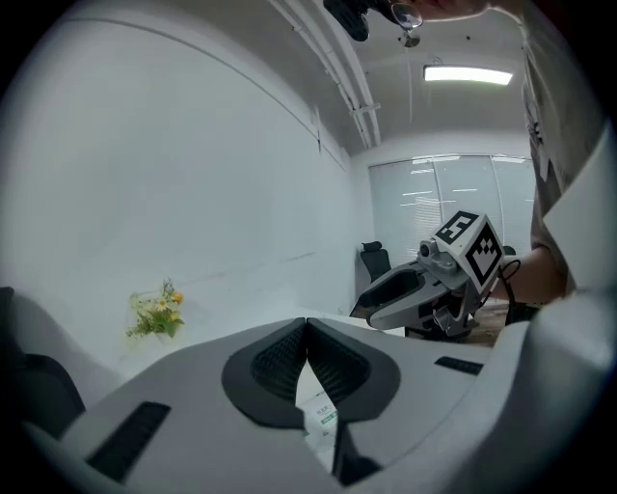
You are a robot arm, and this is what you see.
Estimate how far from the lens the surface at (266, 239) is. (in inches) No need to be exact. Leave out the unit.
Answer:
27
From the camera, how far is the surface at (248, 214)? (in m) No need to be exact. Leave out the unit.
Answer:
0.58
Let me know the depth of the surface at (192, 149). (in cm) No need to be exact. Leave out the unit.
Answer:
36
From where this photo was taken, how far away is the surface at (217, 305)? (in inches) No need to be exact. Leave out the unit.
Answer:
18
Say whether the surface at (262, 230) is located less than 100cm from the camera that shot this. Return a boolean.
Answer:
true
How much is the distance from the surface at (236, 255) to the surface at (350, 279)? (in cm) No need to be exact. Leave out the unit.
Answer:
169
